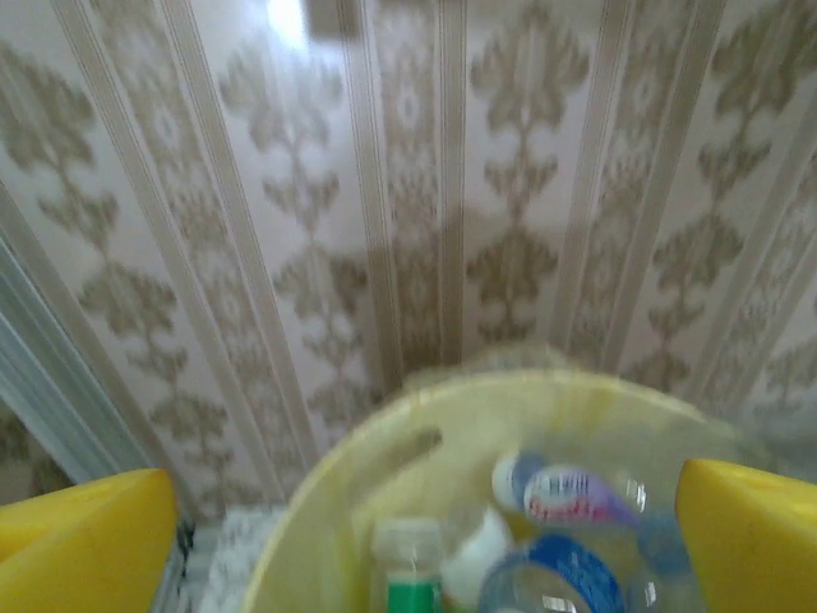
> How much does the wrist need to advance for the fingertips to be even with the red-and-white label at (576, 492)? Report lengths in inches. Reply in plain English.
In the gripper's forward direction, the gap from the tips to the red-and-white label at (576, 492) measures 4.5 in.
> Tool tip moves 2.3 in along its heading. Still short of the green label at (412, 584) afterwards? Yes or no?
Yes
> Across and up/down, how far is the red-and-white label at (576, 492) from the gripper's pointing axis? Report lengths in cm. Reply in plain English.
In the gripper's own frame, pointing the fingers straight at the red-and-white label at (576, 492) calls for a shift of 8.0 cm right and 12.0 cm down.
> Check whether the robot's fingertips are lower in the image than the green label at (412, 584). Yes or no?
No.
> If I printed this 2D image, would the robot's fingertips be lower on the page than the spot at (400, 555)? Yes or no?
No.
